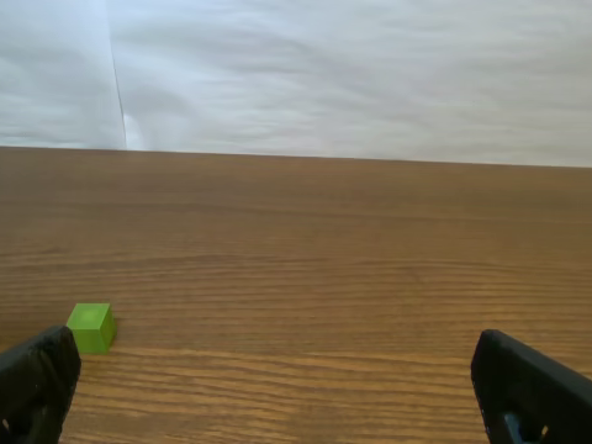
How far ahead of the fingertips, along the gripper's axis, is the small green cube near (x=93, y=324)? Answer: approximately 15.2 cm
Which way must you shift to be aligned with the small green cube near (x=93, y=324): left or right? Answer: left
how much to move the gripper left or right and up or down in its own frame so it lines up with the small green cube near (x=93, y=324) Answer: left: 13.7 cm and down: 13.2 cm
